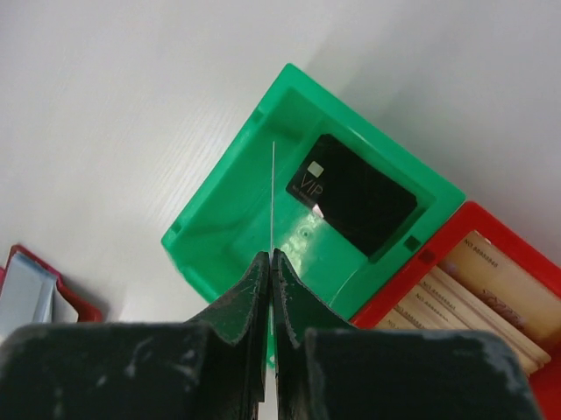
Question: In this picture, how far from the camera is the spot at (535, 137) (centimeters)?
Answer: 22.1

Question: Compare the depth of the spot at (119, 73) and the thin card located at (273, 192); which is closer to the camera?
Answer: thin card located at (273, 192)

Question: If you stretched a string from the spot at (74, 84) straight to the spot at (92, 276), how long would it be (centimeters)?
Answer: 20.2

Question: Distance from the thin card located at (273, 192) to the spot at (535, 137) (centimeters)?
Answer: 18.0

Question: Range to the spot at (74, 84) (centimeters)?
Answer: 35.5

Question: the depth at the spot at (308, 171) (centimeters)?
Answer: 26.7

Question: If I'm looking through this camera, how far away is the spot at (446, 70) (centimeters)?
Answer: 23.6

